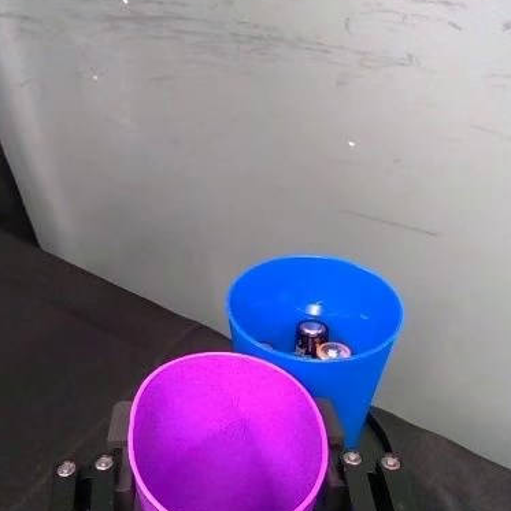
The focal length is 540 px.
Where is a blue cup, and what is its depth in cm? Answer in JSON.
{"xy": [284, 291], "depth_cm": 23.9}
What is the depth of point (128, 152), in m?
0.86
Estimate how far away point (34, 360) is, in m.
0.43
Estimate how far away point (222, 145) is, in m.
0.73
